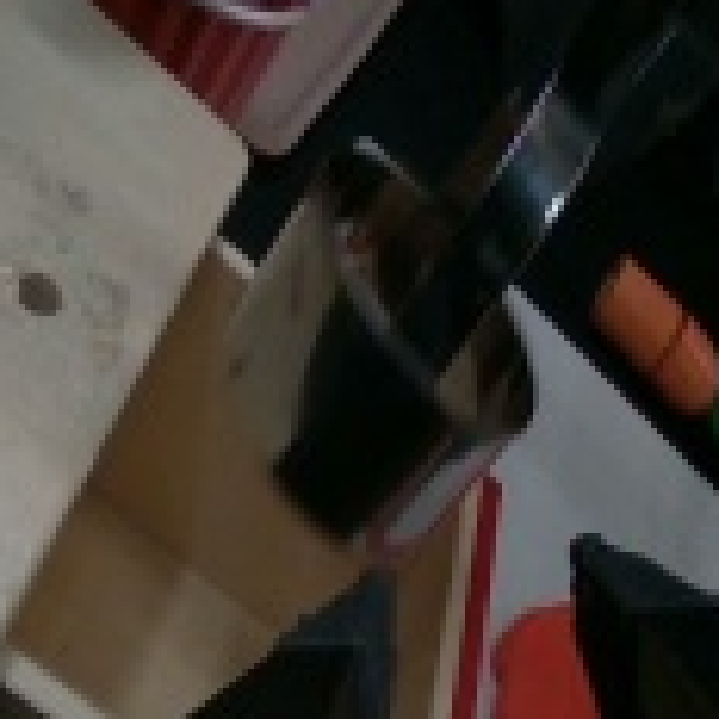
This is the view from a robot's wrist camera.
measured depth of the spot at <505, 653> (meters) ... 0.377
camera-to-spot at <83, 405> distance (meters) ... 0.197
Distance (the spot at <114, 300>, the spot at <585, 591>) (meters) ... 0.121
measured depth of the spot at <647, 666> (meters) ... 0.107
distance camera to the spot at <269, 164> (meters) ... 0.470
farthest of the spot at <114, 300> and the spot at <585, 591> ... spot at <114, 300>
